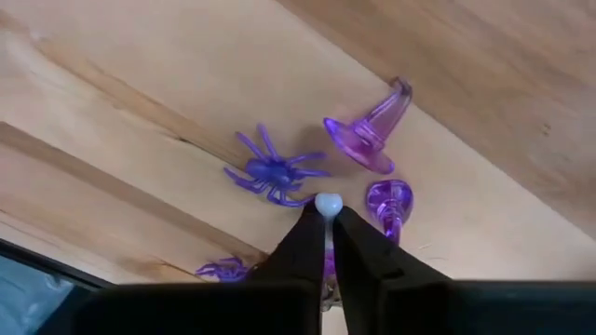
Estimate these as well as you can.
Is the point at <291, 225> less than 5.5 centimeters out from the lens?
No
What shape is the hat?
It is a cone with a wide, round brim.
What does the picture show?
Small purple trinkets, including spiders and a pointed hat, lie on a wooden surface near a dark gripper.
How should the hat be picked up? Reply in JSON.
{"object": "hat", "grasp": "pinch the cone gently from both sides", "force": "light", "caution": "it is small and may slip"}
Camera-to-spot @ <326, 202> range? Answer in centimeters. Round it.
10 centimeters
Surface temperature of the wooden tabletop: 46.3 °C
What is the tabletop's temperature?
The tabletop's surface temperature is 46.3 °C.
